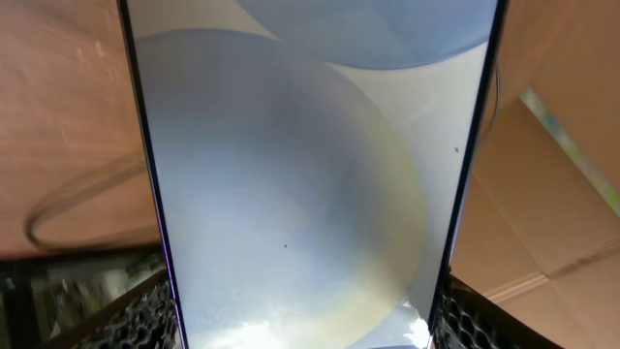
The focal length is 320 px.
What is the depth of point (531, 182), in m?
0.840
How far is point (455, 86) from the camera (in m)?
0.068
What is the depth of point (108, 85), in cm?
20.2
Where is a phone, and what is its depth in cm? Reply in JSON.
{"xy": [311, 98], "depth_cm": 6.9}
